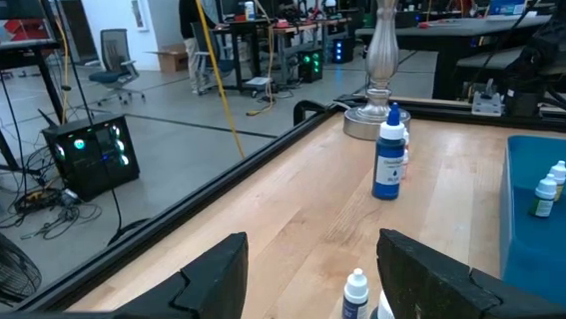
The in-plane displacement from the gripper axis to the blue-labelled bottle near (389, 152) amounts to 12 cm right and 4 cm down.
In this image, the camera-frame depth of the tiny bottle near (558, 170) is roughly 36 cm.
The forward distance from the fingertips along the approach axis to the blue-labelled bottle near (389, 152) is 28 cm.
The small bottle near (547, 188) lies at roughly 35 cm from the camera.
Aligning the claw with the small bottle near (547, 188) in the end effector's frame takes 28 cm right and 7 cm down.
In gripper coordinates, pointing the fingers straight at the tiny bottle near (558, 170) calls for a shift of 30 cm right and 6 cm down.
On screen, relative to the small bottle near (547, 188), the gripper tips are lower.
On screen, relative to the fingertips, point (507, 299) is lower.
